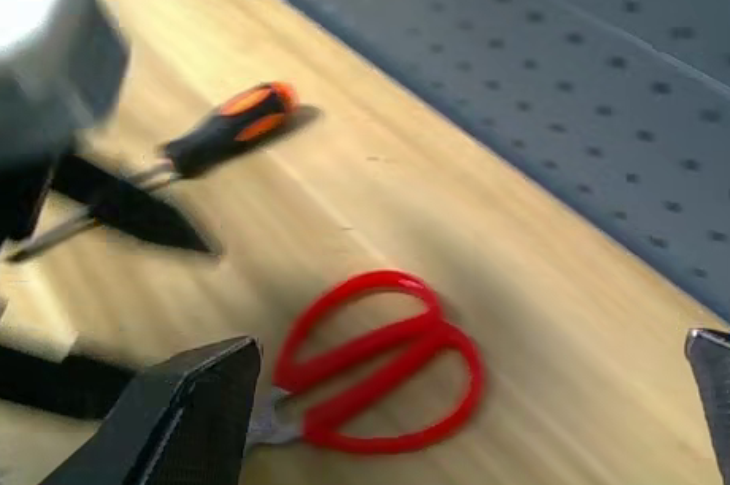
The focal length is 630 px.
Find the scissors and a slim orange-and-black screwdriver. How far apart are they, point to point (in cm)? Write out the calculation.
Scissors: pixel (421, 336), depth ≈ 28.5 cm
Slim orange-and-black screwdriver: pixel (249, 116), depth ≈ 36.0 cm
Gap across the image ≈ 15.8 cm
Depth gap = 36.0 - 28.5 = 7.5 cm
Distance = √(gap across the image² + depth gap²) = √(15.8² + 7.5²) = 17.5 cm
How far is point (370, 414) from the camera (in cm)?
26.4
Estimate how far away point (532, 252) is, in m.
0.314
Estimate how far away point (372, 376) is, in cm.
27.0
